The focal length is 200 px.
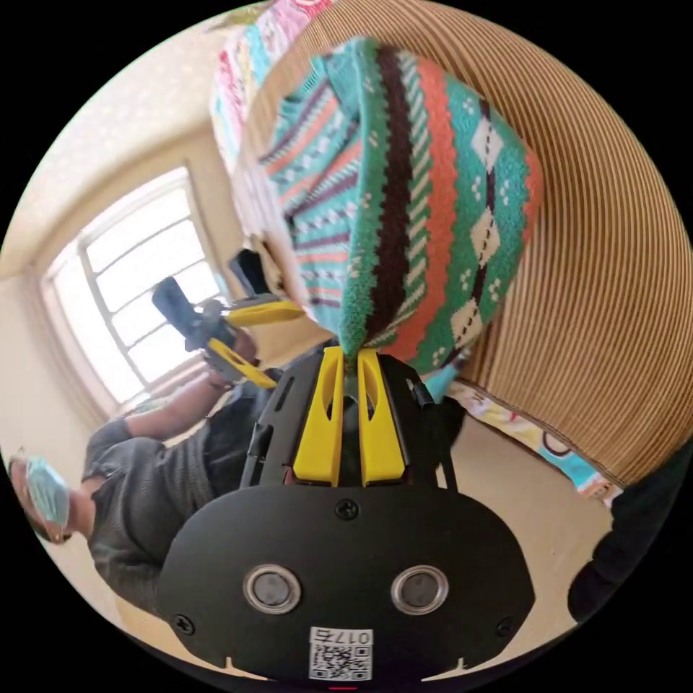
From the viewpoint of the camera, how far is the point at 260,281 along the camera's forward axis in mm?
979

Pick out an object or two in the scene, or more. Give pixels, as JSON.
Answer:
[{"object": "sleeve", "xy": [426, 217]}]
